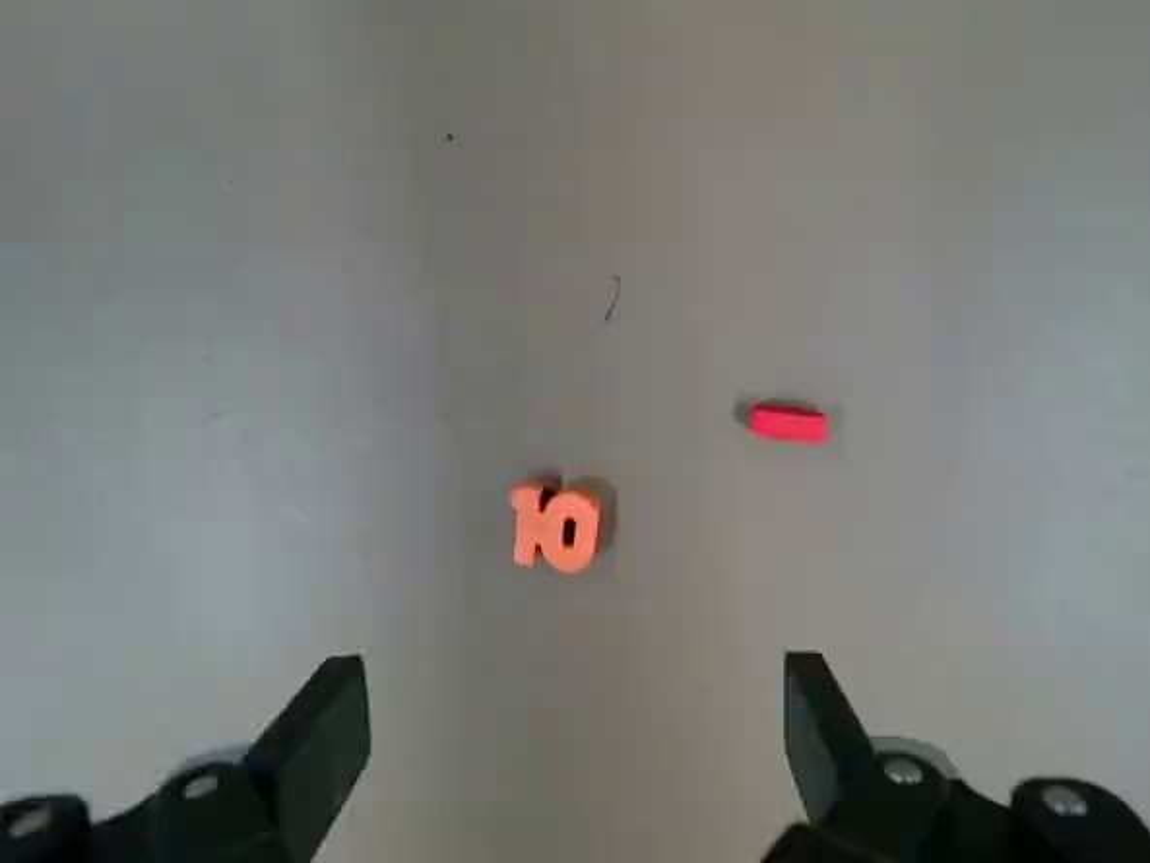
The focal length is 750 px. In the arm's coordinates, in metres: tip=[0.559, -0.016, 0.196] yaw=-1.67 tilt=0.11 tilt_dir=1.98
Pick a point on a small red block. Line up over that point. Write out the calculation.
Small red block: pixel (796, 425)
Spot straight below the gripper: (647, 448)
Gap right in the picture: about 0.065 m
Gap up in the picture: about 0.014 m
Picture right, in the arm's axes = (cos(yaw), sin(yaw)) = (cos(-1.67), sin(-1.67)) = (-0.099, -0.995)
Picture up, in the arm's axes = (-sin(yaw), cos(yaw)) = (0.995, -0.099)
Move = gap right * picture right + gap up * picture up = 0.065 * (-0.099, -0.995) + 0.014 * (0.995, -0.099) = (0.007, -0.066) m
Goal = tip + move = (0.559, -0.016) + (0.007, -0.066) = (0.566, -0.082) m
Distance to move = sqrt(0.007^2 + (-0.066)^2) = 0.066 m
Lined up already (within 0.02 m)? 0.066 >= 0.02, so no
